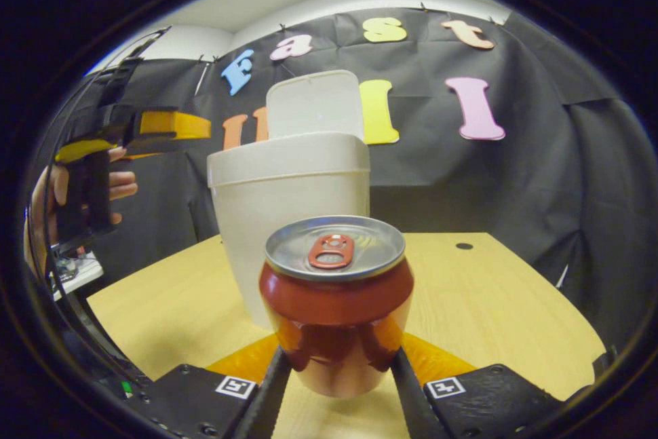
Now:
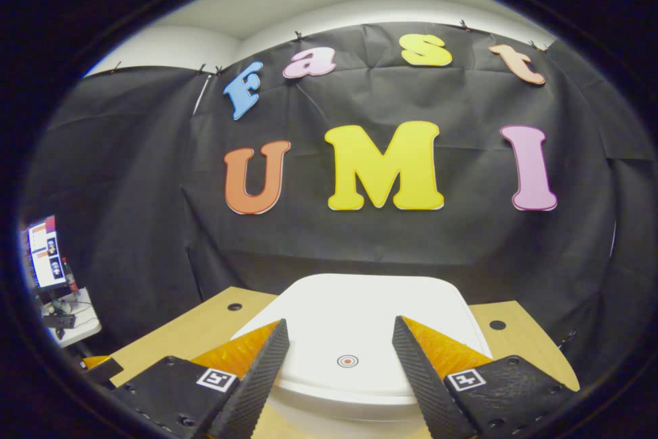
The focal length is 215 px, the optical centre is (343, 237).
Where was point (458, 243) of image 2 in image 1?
[414, 170]
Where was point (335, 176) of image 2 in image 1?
hidden
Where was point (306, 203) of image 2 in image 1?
hidden
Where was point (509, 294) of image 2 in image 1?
[478, 224]
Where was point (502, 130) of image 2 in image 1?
[447, 81]
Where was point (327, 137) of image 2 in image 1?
hidden
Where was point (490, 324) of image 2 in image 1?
[456, 245]
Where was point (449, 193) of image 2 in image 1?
[403, 129]
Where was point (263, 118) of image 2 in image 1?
[254, 91]
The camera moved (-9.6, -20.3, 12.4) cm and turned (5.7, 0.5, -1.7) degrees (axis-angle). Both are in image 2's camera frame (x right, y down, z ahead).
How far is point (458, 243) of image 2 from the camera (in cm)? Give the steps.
Match in image 1: (414, 170)
Lens distortion: too large to triangulate
Depth: about 57.2 cm
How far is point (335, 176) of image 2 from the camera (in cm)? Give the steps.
Match in image 1: hidden, so can't triangulate
Depth: about 65.8 cm
